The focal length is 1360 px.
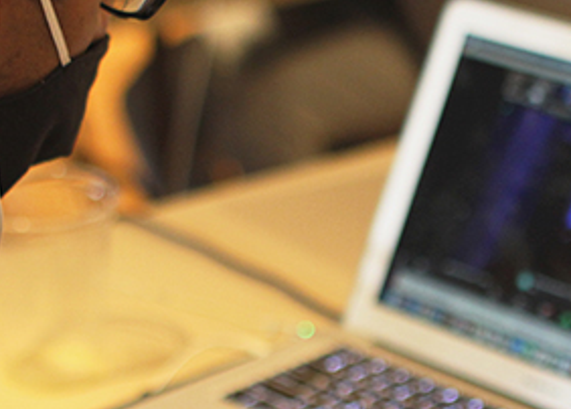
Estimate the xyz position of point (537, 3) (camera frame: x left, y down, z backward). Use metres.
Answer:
(-0.21, -0.17, -1.16)

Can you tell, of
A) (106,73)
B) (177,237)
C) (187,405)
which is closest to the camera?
(187,405)

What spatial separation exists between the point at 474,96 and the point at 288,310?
0.87 ft

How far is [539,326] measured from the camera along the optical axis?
1.00 metres

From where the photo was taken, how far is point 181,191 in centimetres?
238

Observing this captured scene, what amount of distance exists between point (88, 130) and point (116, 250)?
5.05 feet

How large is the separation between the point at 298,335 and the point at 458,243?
7.1 inches

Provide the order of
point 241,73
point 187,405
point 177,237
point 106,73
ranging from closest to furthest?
point 187,405 < point 177,237 < point 241,73 < point 106,73

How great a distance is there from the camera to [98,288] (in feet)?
3.72

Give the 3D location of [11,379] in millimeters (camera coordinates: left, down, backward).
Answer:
(219, 140, -1085)

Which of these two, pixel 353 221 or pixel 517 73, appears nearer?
pixel 517 73

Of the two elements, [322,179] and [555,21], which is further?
[322,179]

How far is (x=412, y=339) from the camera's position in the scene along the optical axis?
1.05 meters

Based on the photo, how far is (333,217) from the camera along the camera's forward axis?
138cm

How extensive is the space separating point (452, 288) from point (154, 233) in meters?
0.39

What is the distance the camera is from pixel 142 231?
1.35m

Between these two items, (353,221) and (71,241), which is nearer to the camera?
(71,241)

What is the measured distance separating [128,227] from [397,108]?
0.89 metres

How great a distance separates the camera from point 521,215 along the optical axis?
1024 millimetres

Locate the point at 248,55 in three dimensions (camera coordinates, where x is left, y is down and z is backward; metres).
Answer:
(0.06, -0.26, -2.34)

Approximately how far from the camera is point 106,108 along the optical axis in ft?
9.70

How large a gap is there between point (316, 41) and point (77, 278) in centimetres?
122

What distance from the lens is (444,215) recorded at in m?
1.06
